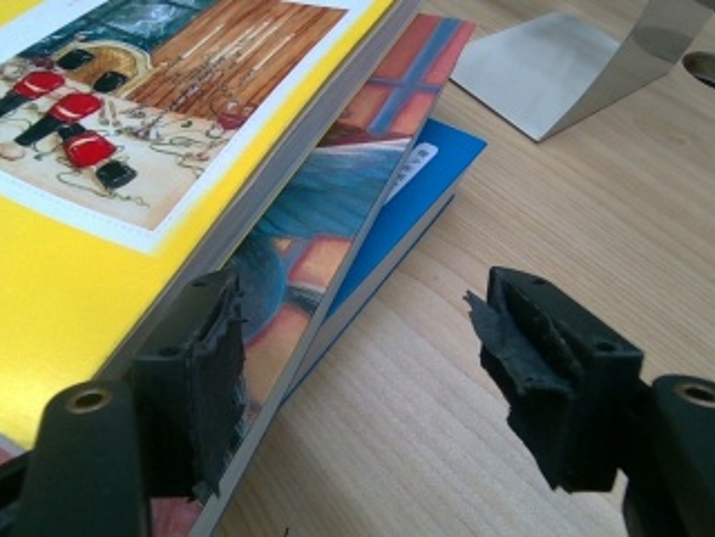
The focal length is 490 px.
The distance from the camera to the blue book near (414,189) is 0.170 m.
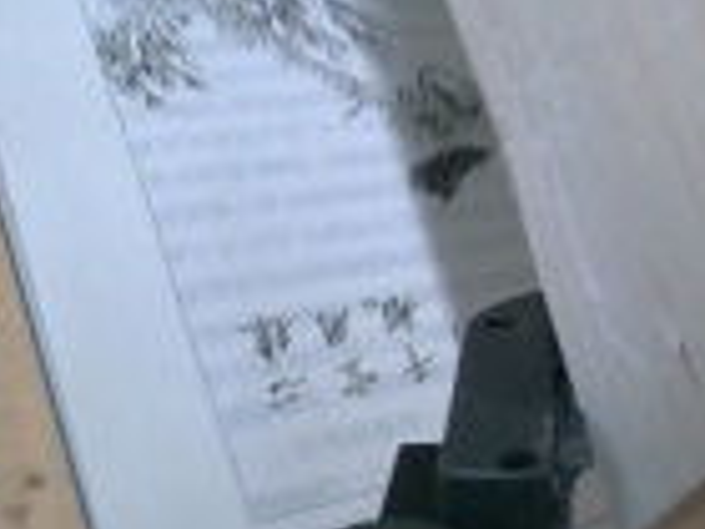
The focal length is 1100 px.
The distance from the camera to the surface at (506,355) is 0.094 m.
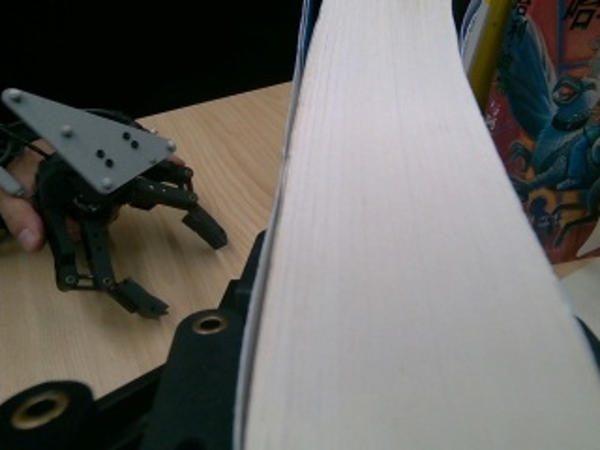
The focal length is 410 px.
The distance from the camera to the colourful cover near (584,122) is 0.278 m.
